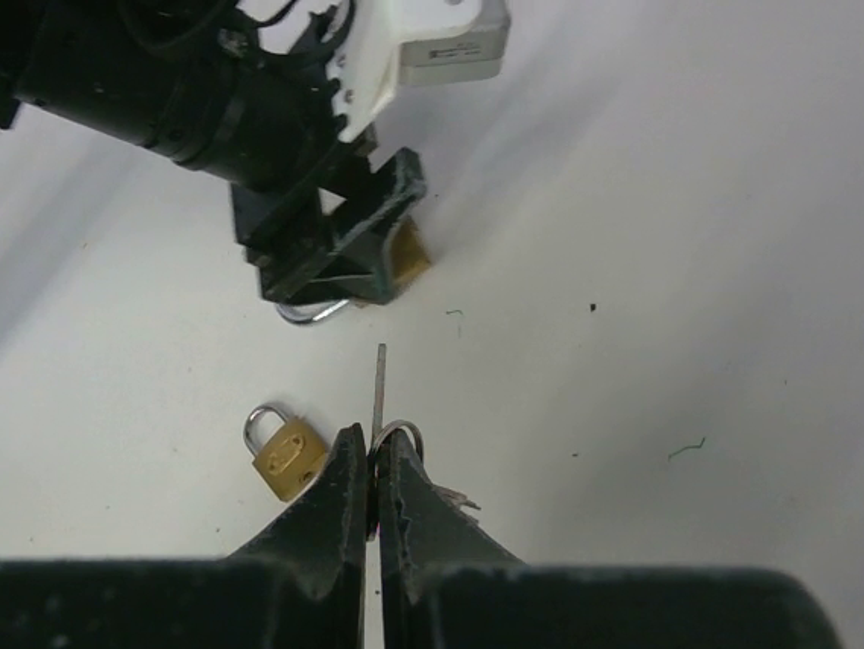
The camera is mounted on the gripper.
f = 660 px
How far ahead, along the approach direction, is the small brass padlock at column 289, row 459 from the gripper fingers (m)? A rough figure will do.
Approximately 0.11 m

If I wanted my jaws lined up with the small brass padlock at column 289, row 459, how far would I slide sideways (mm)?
Left 49 mm

